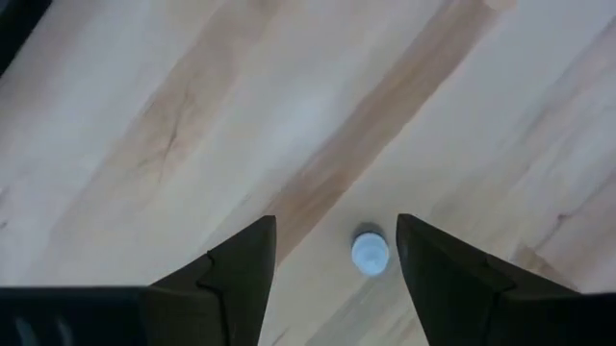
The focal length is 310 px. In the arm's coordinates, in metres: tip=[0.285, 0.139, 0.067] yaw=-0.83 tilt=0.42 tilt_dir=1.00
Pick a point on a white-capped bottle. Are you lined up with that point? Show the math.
White-capped bottle: at (371, 252)
Going straight down, the gripper lands at: (343, 215)
Offset right in the image: about 0.015 m
Offset up in the image: about -0.018 m
Image right, in the arm's axes = (cos(yaw), sin(yaw)) = (cos(-0.83), sin(-0.83)) = (0.675, -0.738)
Image up, in the arm's axes = (-sin(yaw), cos(yaw)) = (0.738, 0.675)
Move = offset right * image right + offset up * image up = 0.015 * (0.675, -0.738) + (-0.018) * (0.738, 0.675) = (-0.003, -0.023) m
Goal = tip + move = (0.285, 0.139) + (-0.003, -0.023) = (0.282, 0.116) m
Distance to move = sqrt((-0.003)^2 + (-0.023)^2) = 0.023 m
Lined up (within 0.02 m)? 0.023 >= 0.02, so no
